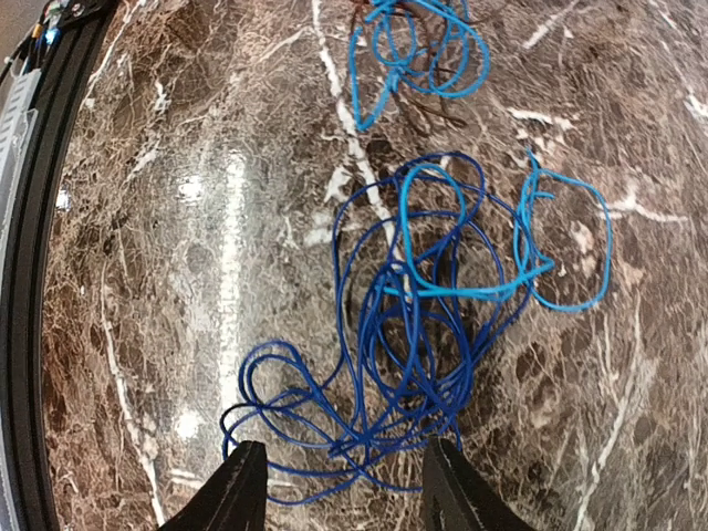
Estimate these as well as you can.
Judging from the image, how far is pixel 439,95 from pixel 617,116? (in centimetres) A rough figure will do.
11 cm

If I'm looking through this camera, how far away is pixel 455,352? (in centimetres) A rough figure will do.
17 cm

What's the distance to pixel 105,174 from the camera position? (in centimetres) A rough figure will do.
21 cm

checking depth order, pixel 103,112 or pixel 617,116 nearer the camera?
pixel 617,116

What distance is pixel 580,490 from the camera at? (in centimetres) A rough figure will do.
15 cm

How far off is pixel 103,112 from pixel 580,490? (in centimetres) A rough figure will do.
38 cm

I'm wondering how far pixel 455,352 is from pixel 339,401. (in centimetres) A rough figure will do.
6 cm

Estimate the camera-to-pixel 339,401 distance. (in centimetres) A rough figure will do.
17 cm

